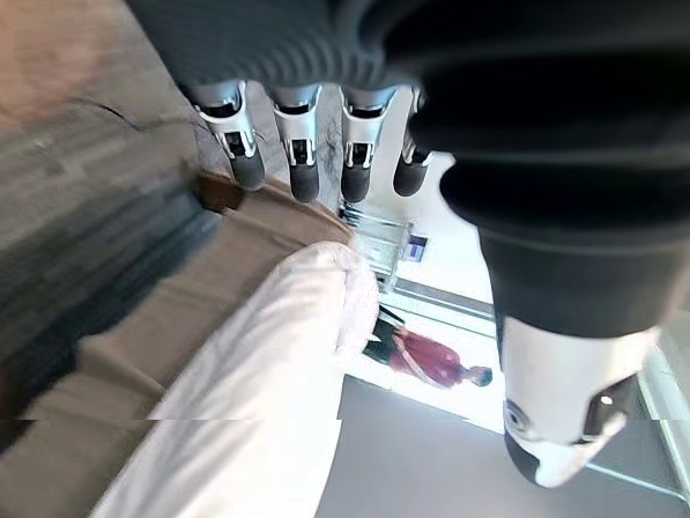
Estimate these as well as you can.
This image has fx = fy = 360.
Report the depth value at the spot at (x=237, y=424).
a. 13.1 inches
b. 19.6 inches
-> b.
Report the depth value at the spot at (x=8, y=259).
a. 12.9 inches
b. 24.8 inches
c. 6.7 inches
d. 47.6 inches
-> b.
Report the depth value at the spot at (x=350, y=108).
a. 2.4 inches
b. 4.7 inches
c. 9.2 inches
-> b.
Report the depth value at the spot at (x=140, y=108).
a. 58.1 inches
b. 32.1 inches
c. 105.1 inches
d. 190.2 inches
-> b.
Report the depth value at the spot at (x=203, y=176).
a. 41.0 inches
b. 27.3 inches
-> a.
